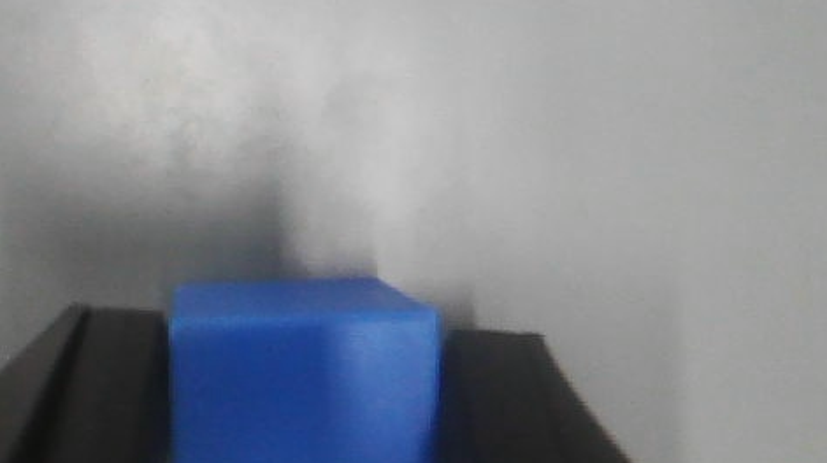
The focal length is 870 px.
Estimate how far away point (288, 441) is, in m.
0.106
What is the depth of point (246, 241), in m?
0.145
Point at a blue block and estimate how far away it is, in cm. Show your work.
Pixel: (304, 381)
Edge pixels: (172, 436), (432, 432)
Span in the image = √((432 - 172)² + (436 - 432)²) = 260 px
Actual span ≈ 3.2 cm
Depth = focal length · actual span / span in the image = 870 · 3.2 / 260 = 10.7 cm
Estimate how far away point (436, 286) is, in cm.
14.7
